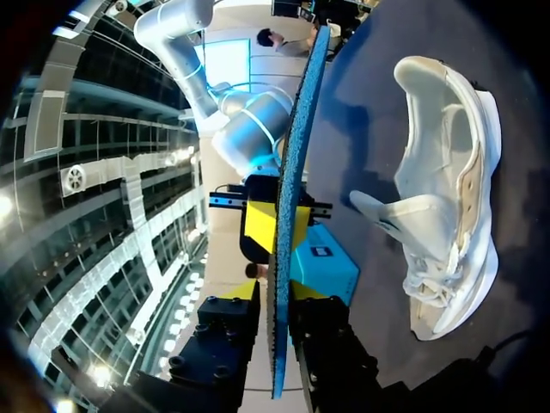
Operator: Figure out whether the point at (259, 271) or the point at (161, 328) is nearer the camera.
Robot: The point at (259, 271).
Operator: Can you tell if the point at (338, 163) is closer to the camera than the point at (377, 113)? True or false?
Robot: False.
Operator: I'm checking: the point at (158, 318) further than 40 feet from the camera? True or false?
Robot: False.
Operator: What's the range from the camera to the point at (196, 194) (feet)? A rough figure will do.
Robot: 22 feet.
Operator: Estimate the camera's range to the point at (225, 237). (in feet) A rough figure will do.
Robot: 9 feet.
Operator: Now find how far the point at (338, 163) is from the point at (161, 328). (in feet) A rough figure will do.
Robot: 21 feet.
